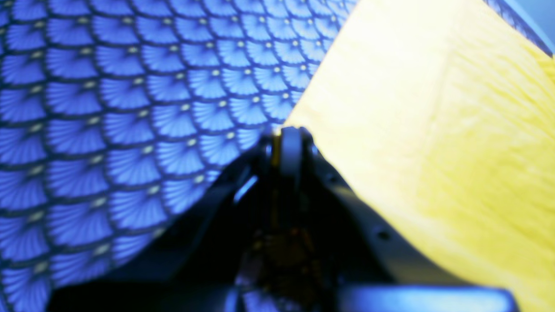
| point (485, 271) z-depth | 21 centimeters |
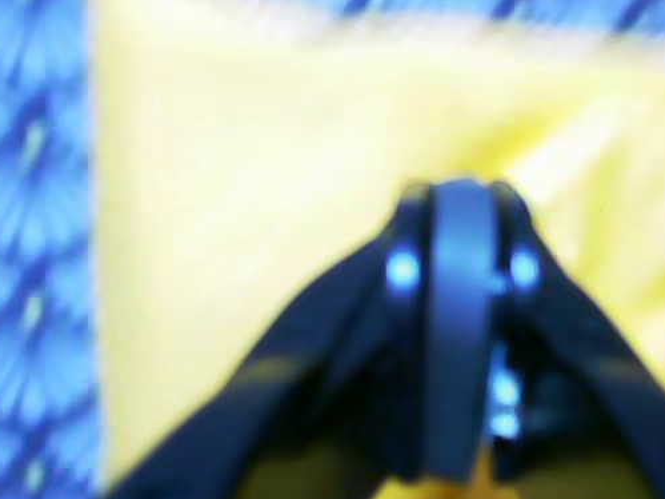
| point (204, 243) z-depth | 16 centimeters |
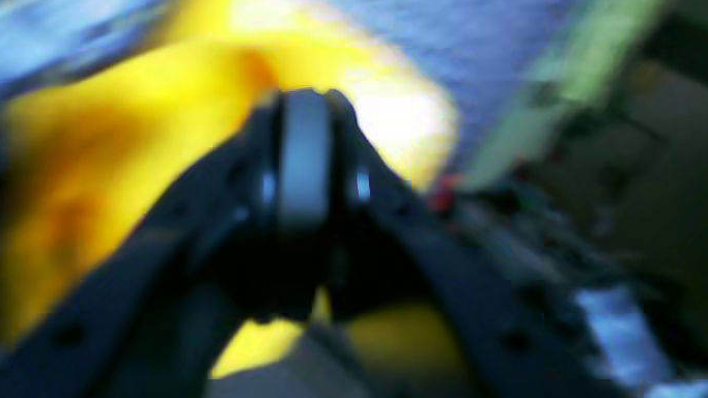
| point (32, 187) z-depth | 16 centimeters |
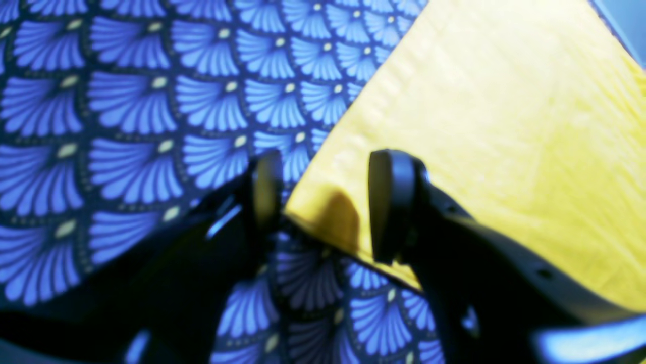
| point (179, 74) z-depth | 12 centimeters |
